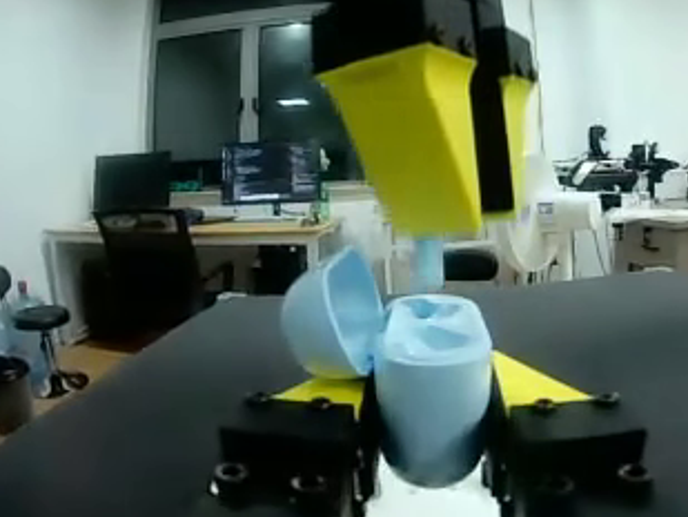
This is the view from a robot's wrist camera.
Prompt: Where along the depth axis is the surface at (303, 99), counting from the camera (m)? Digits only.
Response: 2.86

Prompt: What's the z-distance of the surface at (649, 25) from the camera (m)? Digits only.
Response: 2.13

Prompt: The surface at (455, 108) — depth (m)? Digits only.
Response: 0.08

